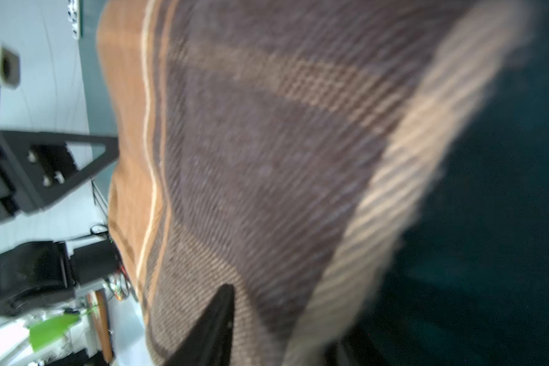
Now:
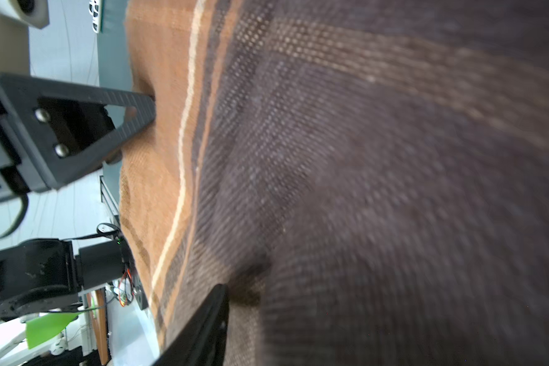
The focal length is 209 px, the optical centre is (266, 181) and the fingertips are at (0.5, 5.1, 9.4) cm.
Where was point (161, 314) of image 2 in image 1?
[145, 297]
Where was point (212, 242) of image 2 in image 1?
[186, 220]
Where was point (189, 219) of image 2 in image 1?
[162, 209]
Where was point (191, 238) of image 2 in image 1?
[168, 223]
